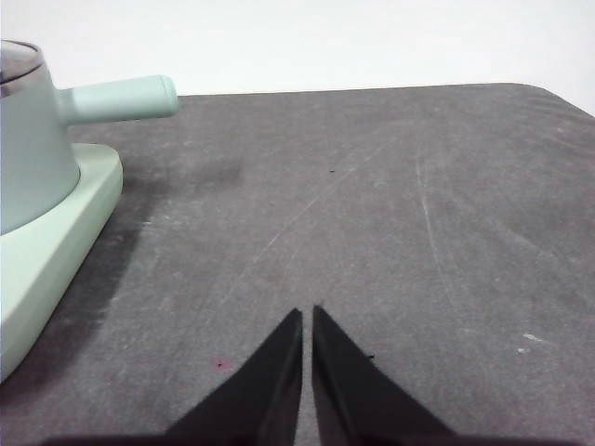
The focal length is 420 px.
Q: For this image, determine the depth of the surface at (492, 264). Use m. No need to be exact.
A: ~0.32 m.
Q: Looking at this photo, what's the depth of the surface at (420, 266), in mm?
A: ~323 mm.
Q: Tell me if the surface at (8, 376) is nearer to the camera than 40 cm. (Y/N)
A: Y.
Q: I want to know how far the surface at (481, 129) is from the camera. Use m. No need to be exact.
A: ~0.55 m.
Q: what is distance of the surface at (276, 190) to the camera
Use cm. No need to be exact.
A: ~43 cm.
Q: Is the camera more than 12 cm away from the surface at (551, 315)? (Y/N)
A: Y.
